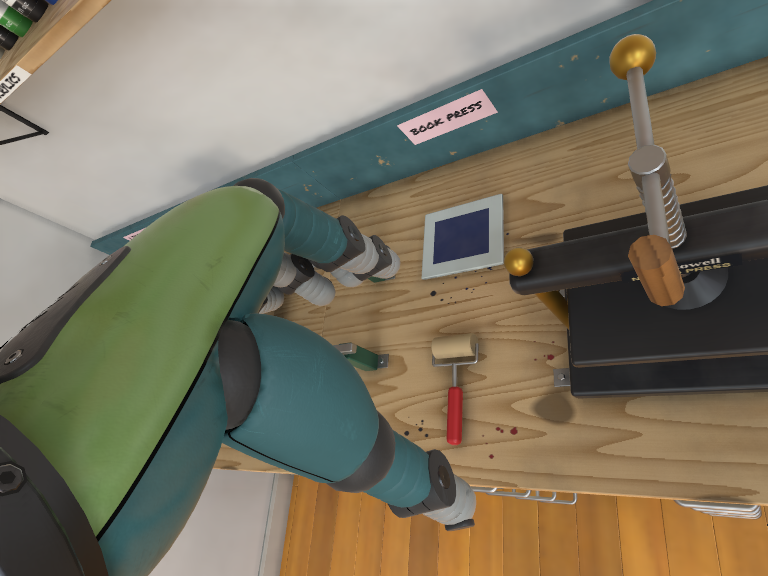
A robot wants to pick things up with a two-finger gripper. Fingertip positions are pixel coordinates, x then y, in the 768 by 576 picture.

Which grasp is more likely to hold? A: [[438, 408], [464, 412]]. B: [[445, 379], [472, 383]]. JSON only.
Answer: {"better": "B", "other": "off_balance"}

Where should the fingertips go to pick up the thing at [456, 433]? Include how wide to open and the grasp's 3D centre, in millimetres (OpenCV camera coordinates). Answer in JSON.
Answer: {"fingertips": [[445, 377], [471, 378]], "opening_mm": 47, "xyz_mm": [120, 145, 801]}

